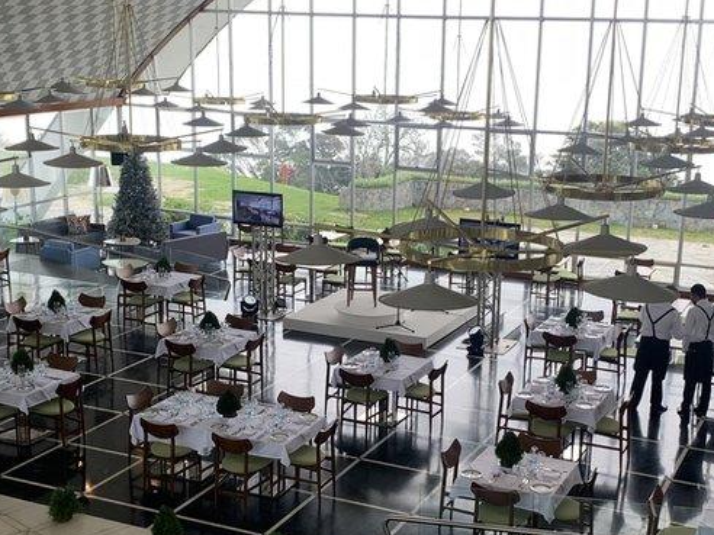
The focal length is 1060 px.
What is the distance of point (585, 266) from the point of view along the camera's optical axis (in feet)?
72.5

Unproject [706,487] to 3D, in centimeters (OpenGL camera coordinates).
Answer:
(388, -245, -1169)

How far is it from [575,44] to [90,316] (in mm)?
11303

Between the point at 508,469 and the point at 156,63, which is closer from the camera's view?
the point at 508,469

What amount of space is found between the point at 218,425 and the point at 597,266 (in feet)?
42.2

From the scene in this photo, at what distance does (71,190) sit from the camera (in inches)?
1016

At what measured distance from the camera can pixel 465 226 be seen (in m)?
7.03

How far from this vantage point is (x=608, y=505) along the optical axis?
30.4 feet

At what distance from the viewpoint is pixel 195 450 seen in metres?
11.2

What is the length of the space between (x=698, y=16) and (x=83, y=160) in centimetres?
1195

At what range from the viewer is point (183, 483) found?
11.5 m

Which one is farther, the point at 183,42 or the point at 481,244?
the point at 183,42

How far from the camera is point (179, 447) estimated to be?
11.3 meters

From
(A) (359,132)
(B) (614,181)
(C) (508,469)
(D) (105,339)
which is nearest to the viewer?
(B) (614,181)

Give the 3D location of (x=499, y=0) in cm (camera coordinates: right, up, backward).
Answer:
(299, 557, -2198)

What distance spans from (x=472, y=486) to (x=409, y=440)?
3134 mm

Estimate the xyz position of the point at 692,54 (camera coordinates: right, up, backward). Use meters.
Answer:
(6.46, 4.10, -20.12)

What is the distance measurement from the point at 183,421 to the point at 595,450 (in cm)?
492

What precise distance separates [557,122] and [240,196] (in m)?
7.29

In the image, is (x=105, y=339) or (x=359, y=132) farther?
(x=359, y=132)

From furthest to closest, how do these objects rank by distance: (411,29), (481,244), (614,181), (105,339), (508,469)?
(411,29)
(105,339)
(508,469)
(614,181)
(481,244)

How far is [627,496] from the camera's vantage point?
11337 millimetres

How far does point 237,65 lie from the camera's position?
2507 cm
